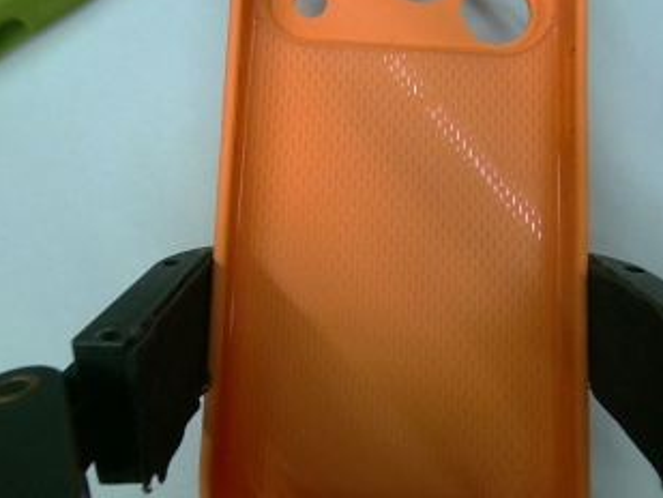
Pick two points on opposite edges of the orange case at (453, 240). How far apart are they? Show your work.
True span ≈ 6.5 cm
Edge pixels: (217, 240), (584, 240)
Span in pixels = 584 - 217 = 367 px
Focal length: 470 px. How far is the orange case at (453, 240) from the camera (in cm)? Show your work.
Distance from the camera = focal length × true span / span in pixels = 470 × 6.5 / 367 = 8.3 cm
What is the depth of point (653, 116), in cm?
12.2
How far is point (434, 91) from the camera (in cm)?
9.2
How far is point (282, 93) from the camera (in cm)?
9.1
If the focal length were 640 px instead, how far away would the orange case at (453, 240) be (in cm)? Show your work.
Distance from the camera = focal length × true span / span in pixels = 640 × 6.5 / 367 = 11.3 cm
